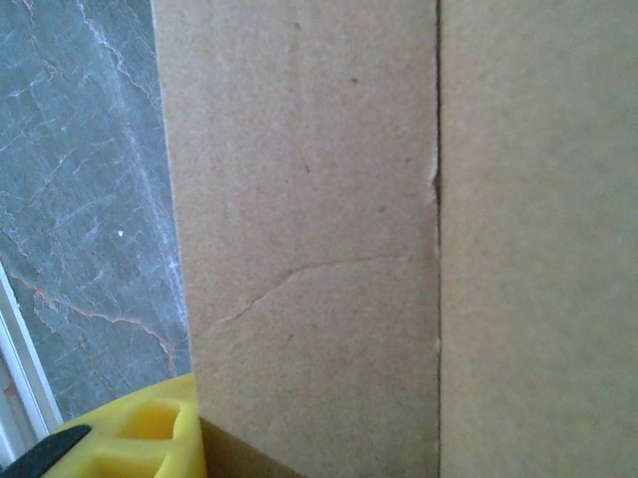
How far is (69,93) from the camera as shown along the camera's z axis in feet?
0.707

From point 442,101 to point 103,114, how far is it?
8.77 inches

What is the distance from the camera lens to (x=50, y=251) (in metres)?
0.228

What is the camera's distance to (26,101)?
21.7cm

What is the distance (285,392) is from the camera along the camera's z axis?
6.2 cm

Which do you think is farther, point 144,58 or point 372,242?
point 144,58

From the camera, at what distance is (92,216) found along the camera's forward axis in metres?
0.224

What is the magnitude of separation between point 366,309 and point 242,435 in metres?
0.031

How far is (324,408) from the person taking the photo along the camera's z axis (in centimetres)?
6.1

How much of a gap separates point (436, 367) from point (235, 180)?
4.0 centimetres

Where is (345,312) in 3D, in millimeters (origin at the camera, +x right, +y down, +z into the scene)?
(3, 11, 57)

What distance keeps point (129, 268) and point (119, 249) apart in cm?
1.2

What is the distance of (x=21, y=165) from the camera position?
0.727ft

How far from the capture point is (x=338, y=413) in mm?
61

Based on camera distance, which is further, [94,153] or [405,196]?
[94,153]

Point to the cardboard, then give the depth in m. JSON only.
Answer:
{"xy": [319, 228], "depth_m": 0.055}

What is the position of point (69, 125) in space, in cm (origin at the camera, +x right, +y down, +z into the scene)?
(-14.3, -6.2, 21.8)

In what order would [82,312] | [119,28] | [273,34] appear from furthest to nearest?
[82,312] > [119,28] > [273,34]
